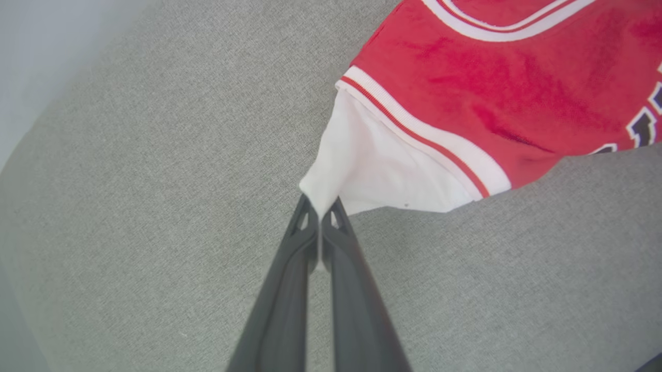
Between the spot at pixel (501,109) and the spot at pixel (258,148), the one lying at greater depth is the spot at pixel (258,148).
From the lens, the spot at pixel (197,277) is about 195 mm away.
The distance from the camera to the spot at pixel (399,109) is 164 mm.
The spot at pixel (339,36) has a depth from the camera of 192 mm.
